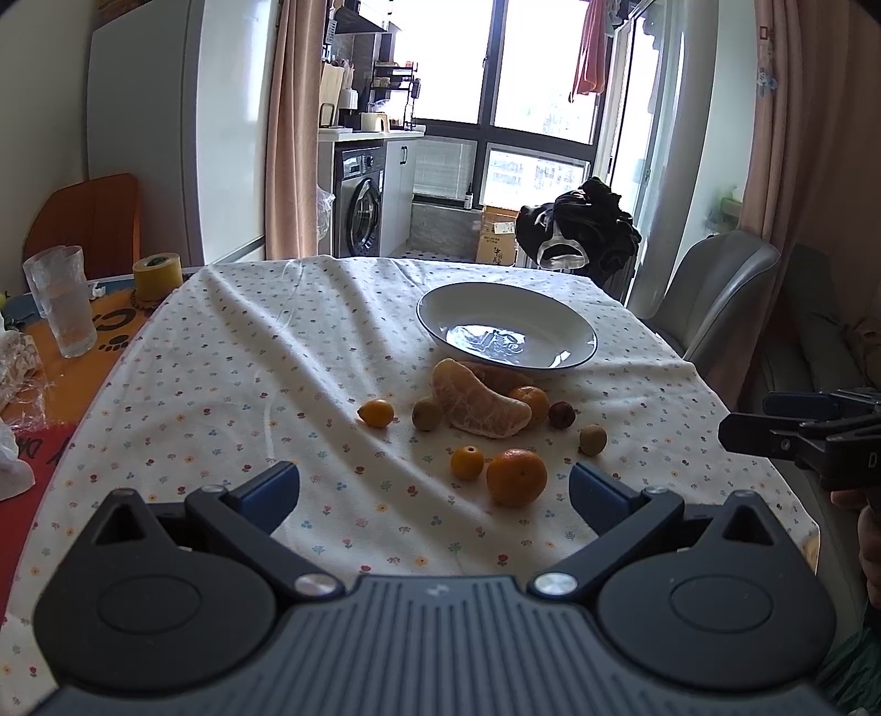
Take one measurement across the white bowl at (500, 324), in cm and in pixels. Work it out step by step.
Physical span ≈ 20.9 cm
Edges: (417, 311), (596, 340)
Span in the image = √((596 - 417)² + (340 - 311)²) = 181 px
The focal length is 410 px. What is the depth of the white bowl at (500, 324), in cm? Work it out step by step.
Depth = focal length × physical span / span in the image = 410 × 20.9 / 181 = 47.3 cm
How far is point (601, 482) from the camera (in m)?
0.112
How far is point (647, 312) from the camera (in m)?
1.426
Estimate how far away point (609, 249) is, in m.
1.274
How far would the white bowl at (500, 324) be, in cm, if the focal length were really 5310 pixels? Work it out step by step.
Depth = focal length × physical span / span in the image = 5310 × 20.9 / 181 = 613.1 cm
